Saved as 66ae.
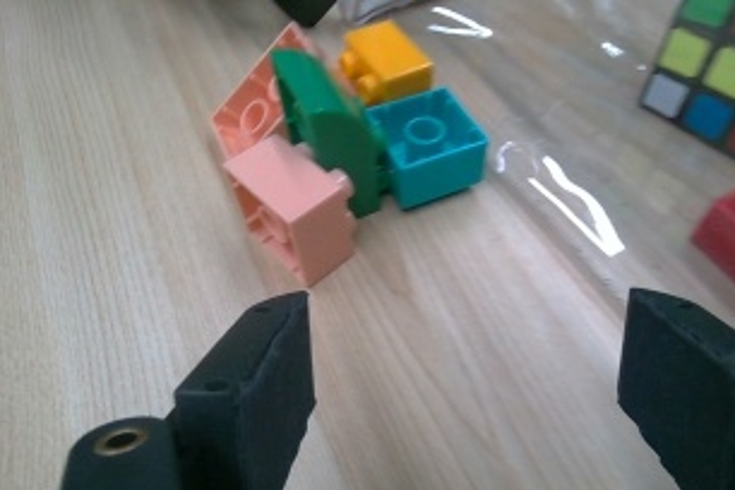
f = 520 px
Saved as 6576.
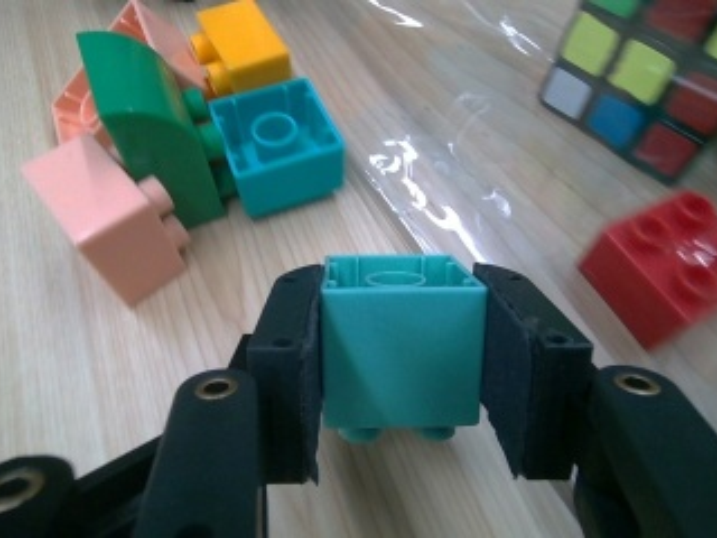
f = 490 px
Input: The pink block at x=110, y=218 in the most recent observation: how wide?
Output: Probably around 2.5 centimetres.
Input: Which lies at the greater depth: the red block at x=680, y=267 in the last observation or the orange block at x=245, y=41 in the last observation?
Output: The orange block is further.
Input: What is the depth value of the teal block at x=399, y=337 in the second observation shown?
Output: 8.3 centimetres.
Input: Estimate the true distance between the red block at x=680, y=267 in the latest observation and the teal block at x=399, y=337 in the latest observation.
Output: I'd say 8.2 centimetres.
